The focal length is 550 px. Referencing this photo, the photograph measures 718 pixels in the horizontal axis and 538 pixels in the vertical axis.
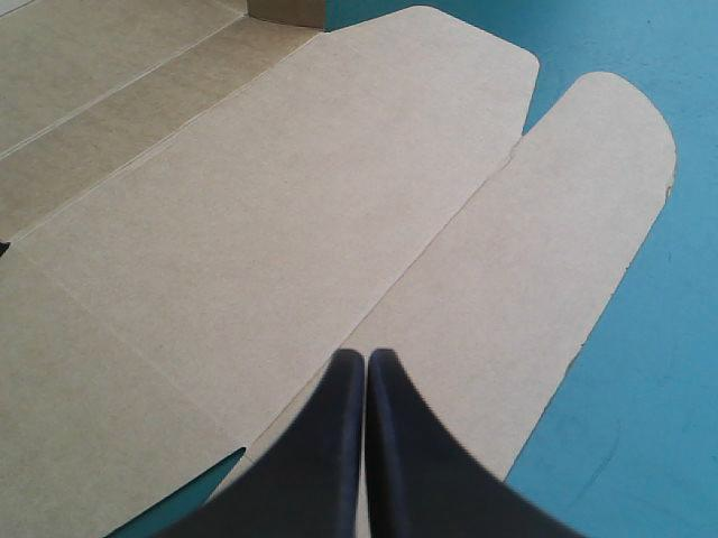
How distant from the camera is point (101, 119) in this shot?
15.77 inches

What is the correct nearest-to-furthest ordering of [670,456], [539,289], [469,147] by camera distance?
[670,456]
[539,289]
[469,147]

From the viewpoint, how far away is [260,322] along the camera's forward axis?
29.4cm

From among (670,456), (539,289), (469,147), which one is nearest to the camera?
(670,456)

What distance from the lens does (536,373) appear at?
10.99 inches

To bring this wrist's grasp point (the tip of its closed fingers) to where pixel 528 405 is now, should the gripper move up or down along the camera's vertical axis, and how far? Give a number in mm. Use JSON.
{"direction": "down", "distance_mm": 46}

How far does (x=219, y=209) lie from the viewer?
0.346m

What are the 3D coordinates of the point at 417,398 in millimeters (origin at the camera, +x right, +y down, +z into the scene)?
(10, 27, 97)

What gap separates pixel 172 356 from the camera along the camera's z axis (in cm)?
28.4

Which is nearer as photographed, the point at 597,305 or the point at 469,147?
the point at 597,305

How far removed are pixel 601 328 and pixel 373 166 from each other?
171mm

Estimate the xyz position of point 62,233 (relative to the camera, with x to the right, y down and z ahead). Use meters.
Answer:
(-0.177, -0.006, 0.334)

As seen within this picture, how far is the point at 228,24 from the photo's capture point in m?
0.485

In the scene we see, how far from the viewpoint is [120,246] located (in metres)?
0.328

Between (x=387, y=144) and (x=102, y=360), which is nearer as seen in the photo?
(x=102, y=360)

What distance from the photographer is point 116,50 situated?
46.0cm

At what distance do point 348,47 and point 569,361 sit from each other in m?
0.306

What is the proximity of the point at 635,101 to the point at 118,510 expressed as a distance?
0.416m

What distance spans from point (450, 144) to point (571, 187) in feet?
0.280

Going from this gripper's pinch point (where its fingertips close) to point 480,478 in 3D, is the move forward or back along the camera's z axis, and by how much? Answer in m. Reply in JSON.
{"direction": "back", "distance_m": 0.049}

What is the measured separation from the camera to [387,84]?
429mm

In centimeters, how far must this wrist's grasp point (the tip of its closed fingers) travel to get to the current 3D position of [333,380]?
2.3

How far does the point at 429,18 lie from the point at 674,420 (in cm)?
37.1

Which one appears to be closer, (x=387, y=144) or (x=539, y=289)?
(x=539, y=289)

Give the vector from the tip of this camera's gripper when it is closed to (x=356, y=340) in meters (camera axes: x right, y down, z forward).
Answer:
(-0.002, 0.019, 0.167)

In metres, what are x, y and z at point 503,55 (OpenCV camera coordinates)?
(0.118, -0.153, 0.455)

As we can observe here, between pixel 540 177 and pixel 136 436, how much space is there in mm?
279
